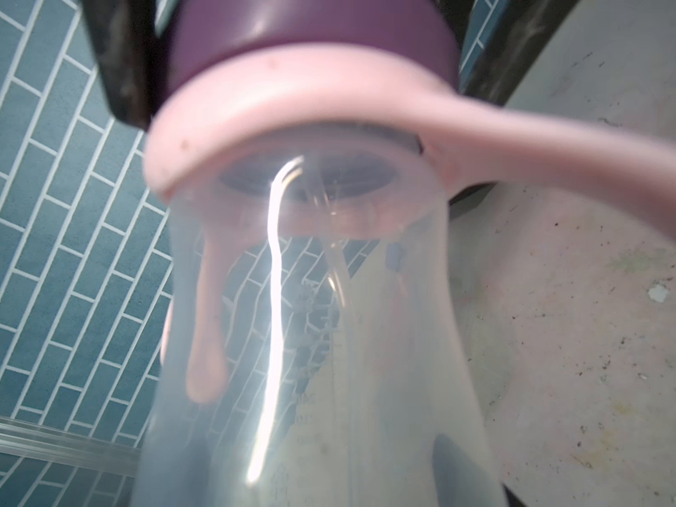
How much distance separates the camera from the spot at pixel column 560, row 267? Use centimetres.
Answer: ~28.8 cm
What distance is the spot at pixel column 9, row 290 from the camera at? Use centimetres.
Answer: ~38.8 cm
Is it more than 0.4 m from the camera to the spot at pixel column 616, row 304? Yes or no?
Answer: no
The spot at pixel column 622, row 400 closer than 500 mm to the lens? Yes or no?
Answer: yes
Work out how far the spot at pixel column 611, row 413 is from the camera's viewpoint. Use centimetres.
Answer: ~21.2 cm
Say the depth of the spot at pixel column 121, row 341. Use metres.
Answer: ~0.457 m
